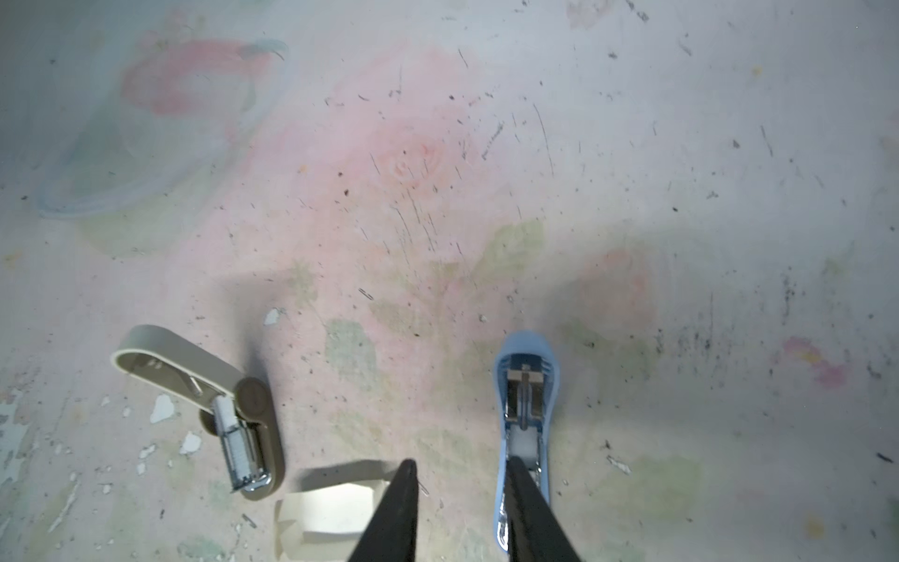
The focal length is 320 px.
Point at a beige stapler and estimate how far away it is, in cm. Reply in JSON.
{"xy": [232, 399], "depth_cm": 18.9}
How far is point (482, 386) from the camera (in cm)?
18.2
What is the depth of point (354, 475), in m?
0.187
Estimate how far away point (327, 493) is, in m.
0.178
